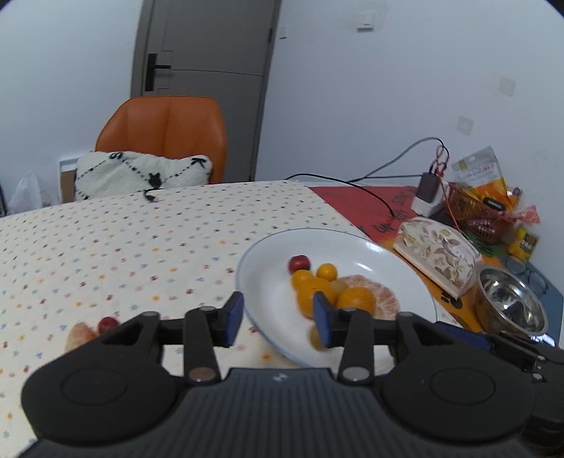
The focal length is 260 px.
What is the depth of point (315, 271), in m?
0.303
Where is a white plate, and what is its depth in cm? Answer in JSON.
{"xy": [261, 277], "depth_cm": 26.2}
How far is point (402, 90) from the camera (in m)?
0.761
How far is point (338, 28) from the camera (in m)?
0.924
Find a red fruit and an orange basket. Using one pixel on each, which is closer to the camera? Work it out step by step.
Red fruit: pixel (298, 263), depth: about 28.2 cm
Orange basket: pixel (471, 214), depth: about 53.2 cm
Comparison: 28.2 < 53.2
Answer: red fruit
